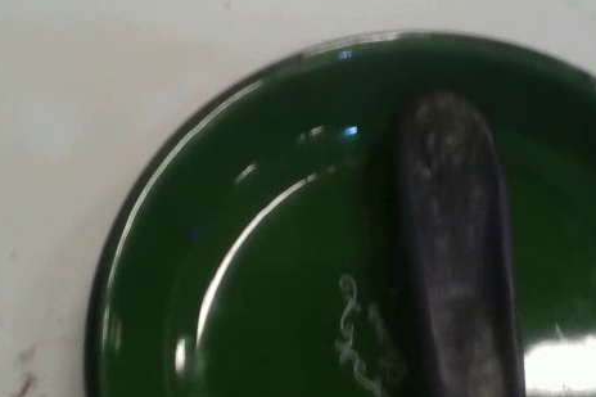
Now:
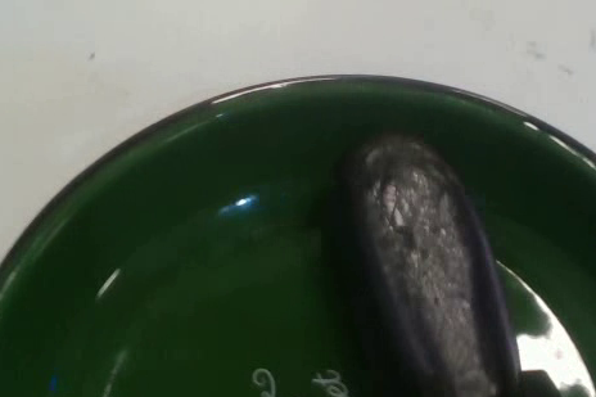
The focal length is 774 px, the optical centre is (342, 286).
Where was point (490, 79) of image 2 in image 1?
[569, 49]
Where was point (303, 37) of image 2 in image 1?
[406, 2]
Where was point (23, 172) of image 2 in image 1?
[163, 97]
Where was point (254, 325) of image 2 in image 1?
[343, 238]
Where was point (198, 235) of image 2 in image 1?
[303, 158]
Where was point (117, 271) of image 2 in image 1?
[236, 180]
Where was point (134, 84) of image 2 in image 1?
[258, 31]
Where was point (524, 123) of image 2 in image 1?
[594, 84]
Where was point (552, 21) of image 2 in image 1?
out of view
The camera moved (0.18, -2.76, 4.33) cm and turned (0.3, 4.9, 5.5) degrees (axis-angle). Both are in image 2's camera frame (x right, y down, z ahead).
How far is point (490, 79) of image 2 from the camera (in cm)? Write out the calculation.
Match in image 1: (569, 49)
Lens distortion: small
With the camera's turn undone = (569, 49) rotated by (-0.3, -4.9, -5.5) degrees = (476, 41)
Shift in y = 41 - 79 = -38 px
Pixels from centre = 41 - 286 = -245 px
Depth = (focal length * move down - pixels from centre * move ahead) / shift = (774 * (-2.76) - (-245) * 4.33) / (-38) = (-2136.24 - (-1060.85)) / (-38) = -1075.39 / (-38) = 28.3 cm
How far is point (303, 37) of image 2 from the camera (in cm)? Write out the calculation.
Match in image 1: (406, 2)
Lens distortion: small
With the camera's turn undone = (406, 2) rotated by (-0.3, -4.9, -5.5) degrees = (313, 5)
Shift in y = 5 - 37 = -32 px
Pixels from centre = 5 - 286 = -281 px
Depth = (focal length * move down - pixels from centre * move ahead) / shift = (774 * (-2.76) - (-281) * 4.33) / (-32) = (-2136.24 - (-1216.73)) / (-32) = -919.51 / (-32) = 28.7 cm
